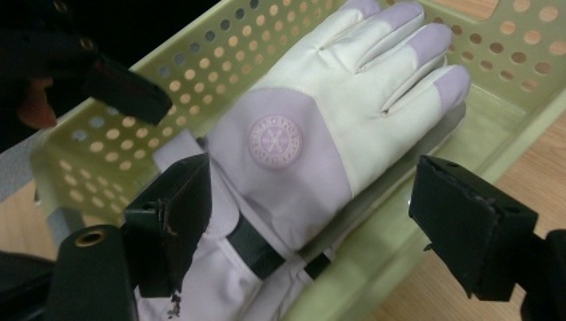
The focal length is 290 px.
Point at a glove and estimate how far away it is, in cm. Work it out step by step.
Location: (357, 91)
Edge pixels: (241, 97), (345, 203)
Span in pixels = √((345 - 241)² + (203 - 97)²) = 148 px
Real span ≈ 8.7 cm
Distance = focal length × real span / span in pixels = 290 × 8.7 / 148 = 17.0 cm
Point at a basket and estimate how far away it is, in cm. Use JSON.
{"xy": [92, 166], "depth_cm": 21.3}
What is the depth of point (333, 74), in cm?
16.6
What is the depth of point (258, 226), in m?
0.152
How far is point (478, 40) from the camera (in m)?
0.202
